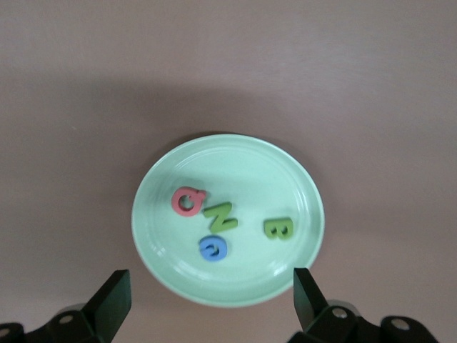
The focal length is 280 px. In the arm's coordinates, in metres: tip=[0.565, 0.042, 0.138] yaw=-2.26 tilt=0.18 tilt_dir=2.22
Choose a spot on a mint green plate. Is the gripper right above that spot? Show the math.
Mint green plate: at (243, 171)
Spot straight below the gripper: (224, 191)
Gap right in the image ≈ 0.021 m
Gap up in the image ≈ 0.023 m
Image right, in the arm's axes = (cos(yaw), sin(yaw)) = (cos(-2.26), sin(-2.26)) = (-0.636, -0.772)
Image up, in the arm's axes = (-sin(yaw), cos(yaw)) = (0.772, -0.636)
Move = gap right × image right + gap up × image up = 0.021 × (-0.636, -0.772) + 0.023 × (0.772, -0.636) = (0.004, -0.031) m
Target = tip + move = (0.565, 0.042) + (0.004, -0.031) = (0.569, 0.011) m
Length of the move = √(0.004² + (-0.031)²) = 0.031 m
Lined up (within 0.02 m)? 0.031 ≥ 0.02, so no
